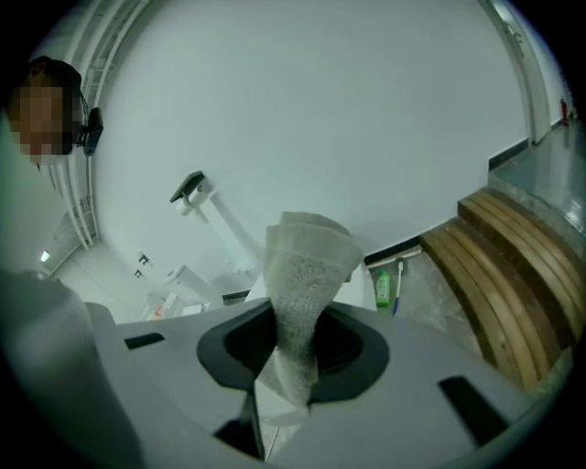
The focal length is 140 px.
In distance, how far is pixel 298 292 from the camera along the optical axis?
7.9cm

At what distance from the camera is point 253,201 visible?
28.74 inches

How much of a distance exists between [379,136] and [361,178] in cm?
20.0

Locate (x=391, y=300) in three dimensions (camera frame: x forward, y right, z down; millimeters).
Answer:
(623, 530, 379)

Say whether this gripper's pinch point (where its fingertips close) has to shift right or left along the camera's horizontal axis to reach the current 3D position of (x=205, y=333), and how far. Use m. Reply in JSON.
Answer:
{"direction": "left", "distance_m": 0.032}

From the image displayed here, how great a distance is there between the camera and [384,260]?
82.2cm

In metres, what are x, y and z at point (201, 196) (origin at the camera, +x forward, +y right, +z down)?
(0.678, -0.515, -0.197)

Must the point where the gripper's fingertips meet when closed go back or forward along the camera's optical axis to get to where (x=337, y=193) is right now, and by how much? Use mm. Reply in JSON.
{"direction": "forward", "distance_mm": 538}

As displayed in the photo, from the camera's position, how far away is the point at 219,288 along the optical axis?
4.511 ft

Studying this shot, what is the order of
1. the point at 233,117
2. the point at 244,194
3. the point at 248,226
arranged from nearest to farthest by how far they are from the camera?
the point at 233,117, the point at 244,194, the point at 248,226

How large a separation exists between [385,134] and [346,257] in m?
0.669

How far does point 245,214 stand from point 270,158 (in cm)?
35.2

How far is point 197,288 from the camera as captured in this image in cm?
83.7

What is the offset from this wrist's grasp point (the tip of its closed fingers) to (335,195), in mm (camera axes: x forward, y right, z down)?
(545, 208, -230)

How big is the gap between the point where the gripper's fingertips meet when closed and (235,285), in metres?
1.384

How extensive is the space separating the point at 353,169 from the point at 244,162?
51.4 cm

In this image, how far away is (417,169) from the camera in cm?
50.2

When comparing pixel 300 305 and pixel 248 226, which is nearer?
pixel 300 305

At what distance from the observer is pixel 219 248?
0.989 m

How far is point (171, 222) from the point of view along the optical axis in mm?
908

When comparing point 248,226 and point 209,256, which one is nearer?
point 248,226

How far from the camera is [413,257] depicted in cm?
71.3

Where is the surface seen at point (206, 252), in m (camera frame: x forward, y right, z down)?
(1.042, -0.735, 0.172)

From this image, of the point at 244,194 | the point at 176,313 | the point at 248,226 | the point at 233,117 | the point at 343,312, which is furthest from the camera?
the point at 176,313

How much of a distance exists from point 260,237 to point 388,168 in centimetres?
80.2

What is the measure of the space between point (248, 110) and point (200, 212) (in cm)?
68.0

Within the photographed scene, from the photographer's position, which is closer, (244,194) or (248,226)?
(244,194)
